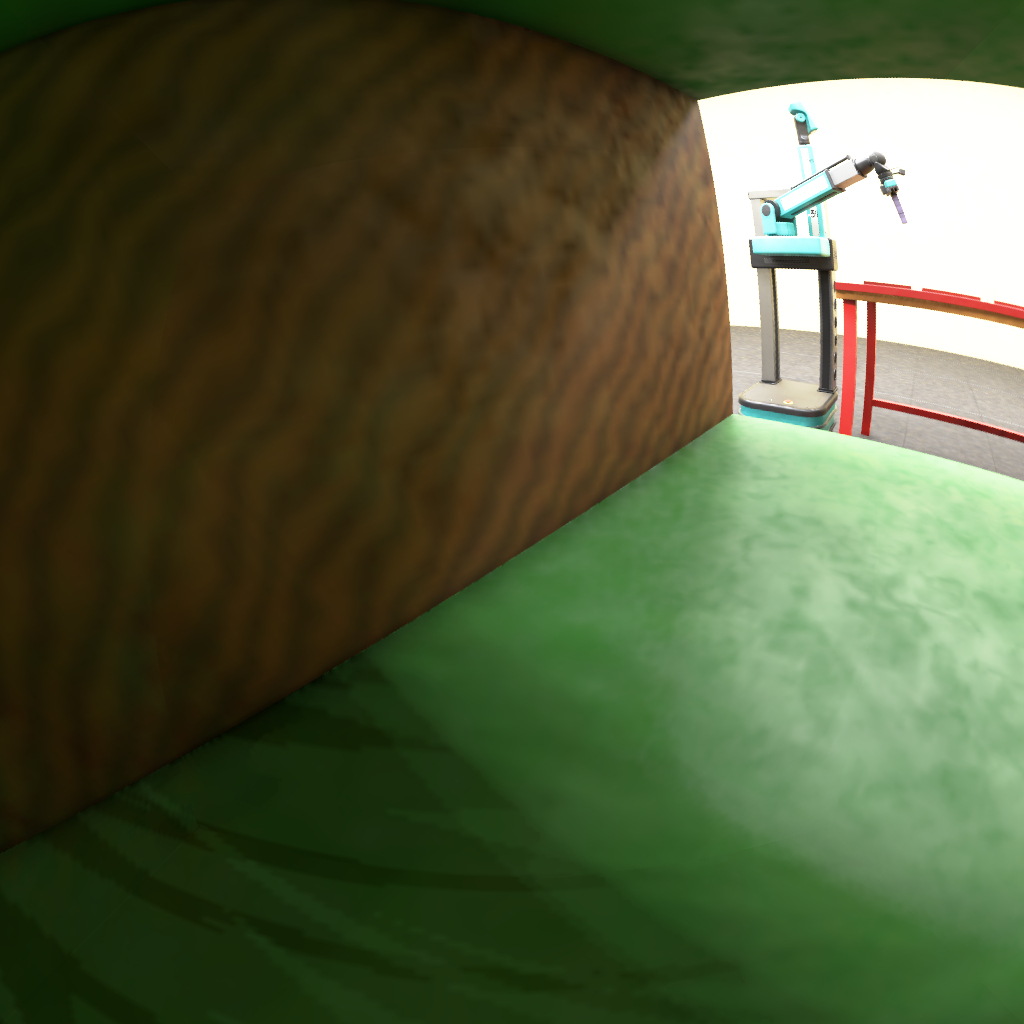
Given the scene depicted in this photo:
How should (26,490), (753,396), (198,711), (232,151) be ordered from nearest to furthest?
(26,490) → (232,151) → (198,711) → (753,396)

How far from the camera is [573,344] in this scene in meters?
0.39

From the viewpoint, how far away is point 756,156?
4.69m

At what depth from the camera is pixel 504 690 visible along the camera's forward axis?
27.3 centimetres

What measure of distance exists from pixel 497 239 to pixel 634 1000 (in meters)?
0.45

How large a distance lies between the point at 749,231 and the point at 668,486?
7318mm

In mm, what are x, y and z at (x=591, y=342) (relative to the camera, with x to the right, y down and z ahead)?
(73, -155, 403)

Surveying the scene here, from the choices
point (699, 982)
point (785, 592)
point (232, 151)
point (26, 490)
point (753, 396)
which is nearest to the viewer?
point (699, 982)

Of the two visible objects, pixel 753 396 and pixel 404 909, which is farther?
pixel 753 396

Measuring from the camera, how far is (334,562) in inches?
11.57

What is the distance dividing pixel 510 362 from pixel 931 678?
14.75 inches

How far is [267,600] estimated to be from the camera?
10.50 inches

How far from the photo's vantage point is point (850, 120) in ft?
11.05

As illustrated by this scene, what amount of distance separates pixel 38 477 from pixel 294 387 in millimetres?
164

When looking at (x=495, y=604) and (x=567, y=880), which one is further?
(x=495, y=604)

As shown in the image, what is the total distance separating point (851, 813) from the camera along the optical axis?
146 millimetres

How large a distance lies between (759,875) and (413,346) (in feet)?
1.17

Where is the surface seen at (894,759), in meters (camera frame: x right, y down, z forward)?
(0.200, 0.130, 0.160)

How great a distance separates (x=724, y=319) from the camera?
1.865ft

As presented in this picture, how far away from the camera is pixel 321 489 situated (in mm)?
276

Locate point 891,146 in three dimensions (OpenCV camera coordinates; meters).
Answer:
(4.889, -4.709, 3.169)

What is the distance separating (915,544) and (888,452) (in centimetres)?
22.3

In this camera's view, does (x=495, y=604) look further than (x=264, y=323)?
Yes
